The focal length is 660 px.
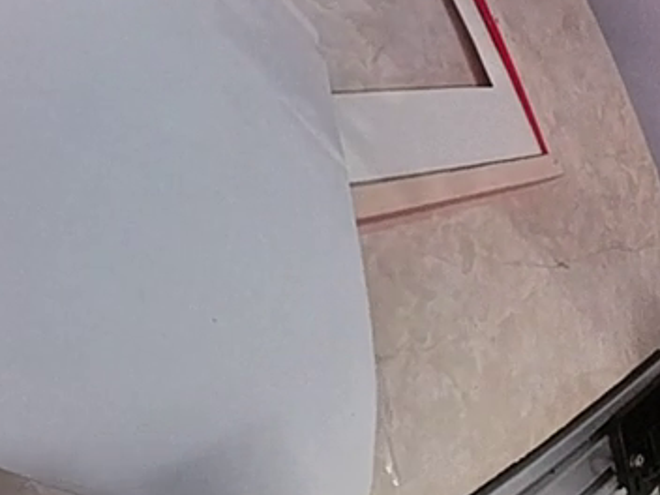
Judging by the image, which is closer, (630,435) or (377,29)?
(377,29)

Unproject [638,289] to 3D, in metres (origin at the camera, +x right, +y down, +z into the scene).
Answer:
(0.251, 0.035, 0.500)

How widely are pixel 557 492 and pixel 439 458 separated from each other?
0.358 ft

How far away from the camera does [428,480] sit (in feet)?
1.02

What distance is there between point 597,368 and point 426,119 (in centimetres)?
21.3

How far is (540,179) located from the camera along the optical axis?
415mm

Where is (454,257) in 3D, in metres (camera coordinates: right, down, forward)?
(0.069, 0.006, 0.364)

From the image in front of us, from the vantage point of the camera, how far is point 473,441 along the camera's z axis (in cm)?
33.7

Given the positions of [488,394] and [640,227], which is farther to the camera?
[640,227]

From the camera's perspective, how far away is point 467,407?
1.117ft

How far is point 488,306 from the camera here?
1.219 feet

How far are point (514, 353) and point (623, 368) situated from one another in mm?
139

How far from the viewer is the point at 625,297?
0.48 metres

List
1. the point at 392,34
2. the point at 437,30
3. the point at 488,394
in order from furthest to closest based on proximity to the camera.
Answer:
the point at 437,30 → the point at 392,34 → the point at 488,394

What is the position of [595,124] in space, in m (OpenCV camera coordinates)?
(0.227, -0.101, 0.527)

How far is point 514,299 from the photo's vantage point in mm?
389

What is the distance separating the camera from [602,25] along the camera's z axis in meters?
0.67

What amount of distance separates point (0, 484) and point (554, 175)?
370mm

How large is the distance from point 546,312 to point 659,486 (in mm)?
186

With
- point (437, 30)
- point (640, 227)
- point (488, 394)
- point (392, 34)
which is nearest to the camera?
point (488, 394)

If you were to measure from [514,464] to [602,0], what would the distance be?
0.54 m

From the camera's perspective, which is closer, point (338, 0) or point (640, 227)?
point (338, 0)

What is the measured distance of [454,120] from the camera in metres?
0.38
